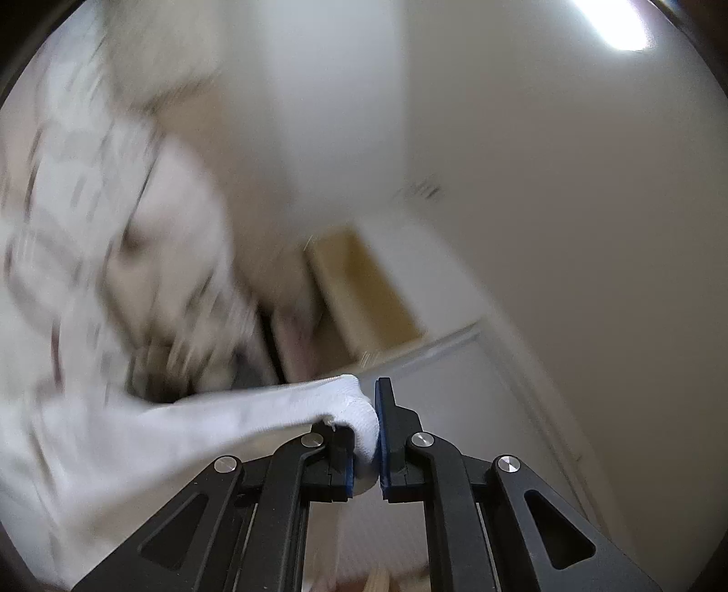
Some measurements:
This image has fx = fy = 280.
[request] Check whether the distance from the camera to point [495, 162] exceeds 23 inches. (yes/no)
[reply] Yes.
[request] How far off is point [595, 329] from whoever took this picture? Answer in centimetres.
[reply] 58.1 centimetres.
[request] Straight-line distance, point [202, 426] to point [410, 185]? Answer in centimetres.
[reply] 142.1 centimetres.
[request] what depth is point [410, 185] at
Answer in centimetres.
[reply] 131.7 centimetres.
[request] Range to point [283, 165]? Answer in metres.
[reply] 1.047 metres.
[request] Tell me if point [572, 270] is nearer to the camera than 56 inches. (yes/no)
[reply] Yes.
